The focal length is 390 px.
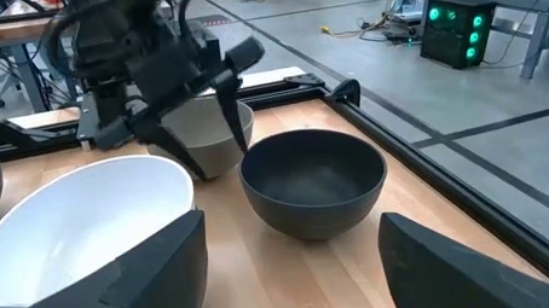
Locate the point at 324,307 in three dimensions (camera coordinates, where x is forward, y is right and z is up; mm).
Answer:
(341, 44, -135)

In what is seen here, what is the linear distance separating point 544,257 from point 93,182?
0.41 meters

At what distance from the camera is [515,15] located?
3332mm

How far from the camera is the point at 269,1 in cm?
529.7

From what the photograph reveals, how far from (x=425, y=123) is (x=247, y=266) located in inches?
86.21

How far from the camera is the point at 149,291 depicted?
2.50 inches

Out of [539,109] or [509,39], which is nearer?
[539,109]

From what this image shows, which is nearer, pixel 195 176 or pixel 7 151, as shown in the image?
pixel 195 176

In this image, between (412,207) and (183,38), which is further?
(412,207)

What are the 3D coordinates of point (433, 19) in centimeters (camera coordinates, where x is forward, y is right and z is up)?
(320.7, 126.5, 107.1)

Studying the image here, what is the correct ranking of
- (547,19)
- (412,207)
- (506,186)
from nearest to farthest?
(412,207)
(506,186)
(547,19)

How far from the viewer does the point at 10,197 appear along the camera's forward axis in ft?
1.66

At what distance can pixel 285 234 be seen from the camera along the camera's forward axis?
0.40 metres

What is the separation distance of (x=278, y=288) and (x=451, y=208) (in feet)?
0.74

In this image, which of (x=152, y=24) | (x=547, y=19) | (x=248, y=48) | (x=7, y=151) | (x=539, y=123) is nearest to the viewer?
(x=152, y=24)

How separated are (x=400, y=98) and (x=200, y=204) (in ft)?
7.95

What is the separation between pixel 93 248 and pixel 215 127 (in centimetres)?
27.9

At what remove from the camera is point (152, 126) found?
38.4 centimetres

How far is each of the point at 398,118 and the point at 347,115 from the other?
1871 millimetres

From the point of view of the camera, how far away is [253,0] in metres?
5.44

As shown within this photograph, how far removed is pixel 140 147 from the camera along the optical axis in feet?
2.01

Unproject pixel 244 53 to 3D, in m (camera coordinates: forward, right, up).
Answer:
(0.384, -0.030, 0.098)

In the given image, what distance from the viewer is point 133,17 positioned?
318 mm
